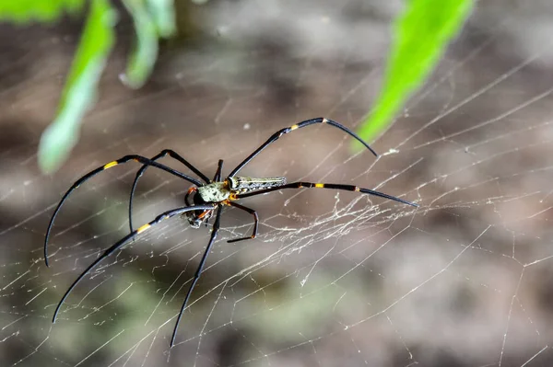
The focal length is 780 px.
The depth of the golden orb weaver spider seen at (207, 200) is 0.283m.
